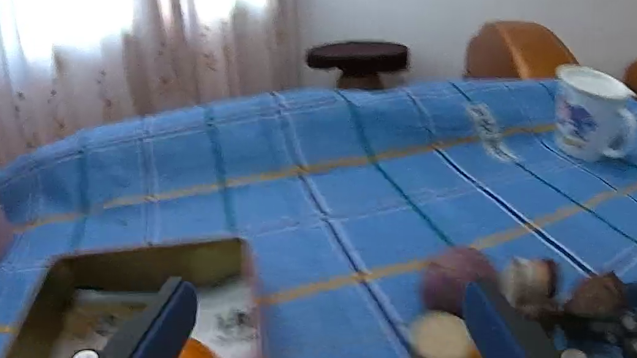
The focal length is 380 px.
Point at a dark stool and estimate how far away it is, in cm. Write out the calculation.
Pixel: (361, 62)
Opposite edges: (307, 65), (408, 65)
Size in the image = 408 − 307 = 101 px
Physical size ≈ 56.2 cm
Depth = focal length × physical size / size in the image = 380 × 56.2 / 101 = 211.4 cm
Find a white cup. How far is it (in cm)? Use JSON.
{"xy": [595, 123], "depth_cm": 35.3}
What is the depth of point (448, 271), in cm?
19.0
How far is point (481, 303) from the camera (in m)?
0.095
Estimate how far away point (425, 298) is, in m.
0.199
